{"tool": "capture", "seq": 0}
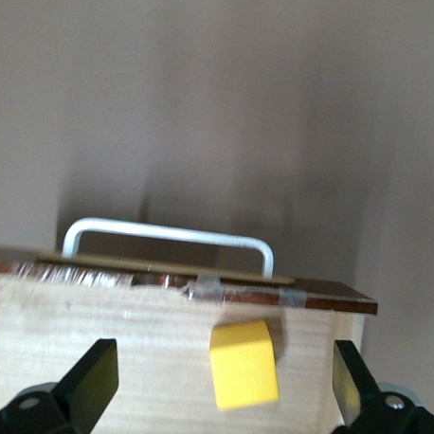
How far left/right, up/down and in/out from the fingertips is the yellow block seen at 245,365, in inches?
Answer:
Right: 0.3 inches, down: 2.8 inches, forward: 4.7 inches.
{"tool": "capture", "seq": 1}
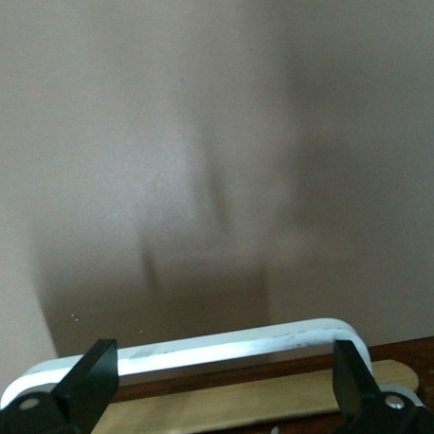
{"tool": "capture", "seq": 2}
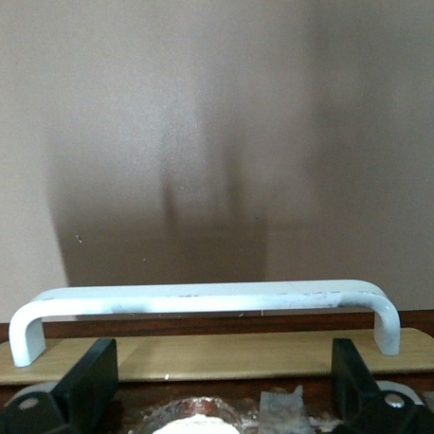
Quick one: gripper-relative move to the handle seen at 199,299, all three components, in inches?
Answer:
Left: 0.4 inches, up: 1.0 inches, back: 0.3 inches.
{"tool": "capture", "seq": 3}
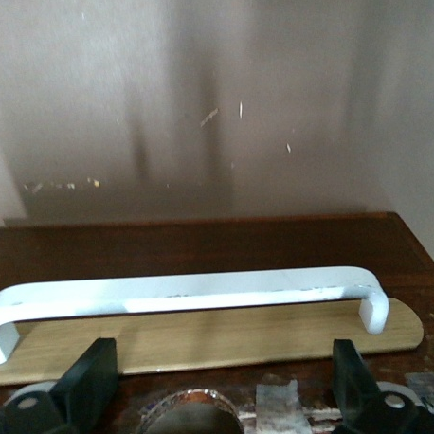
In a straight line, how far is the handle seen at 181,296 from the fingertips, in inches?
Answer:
1.3 inches.
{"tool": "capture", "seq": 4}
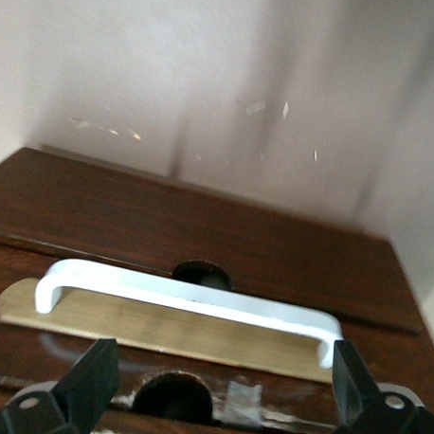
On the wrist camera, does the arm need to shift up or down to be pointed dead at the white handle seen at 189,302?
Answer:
Up.
